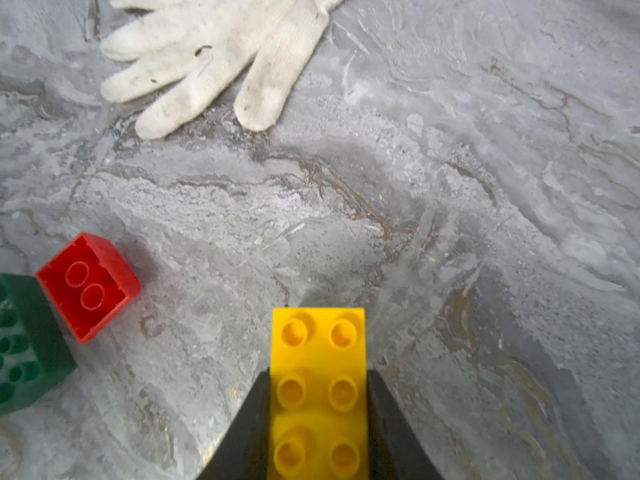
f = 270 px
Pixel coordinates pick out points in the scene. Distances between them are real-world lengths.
Based on this photo, what's the distance between the spot at pixel (635, 140) and the spot at pixel (525, 43)? Reply in plain English.

Taking depth into account, the spot at pixel (635, 140) and the spot at pixel (525, 43) are 8.9cm apart.

In this photo, does the spot at pixel (23, 176) lie less than 10cm from the point the shot was taken from?

no

Judging from the image, how far is the spot at pixel (295, 174) from the spot at pixel (244, 60)? Reply in plain English.

The distance from the spot at pixel (295, 174) to the spot at pixel (244, 60) is 8.6cm.

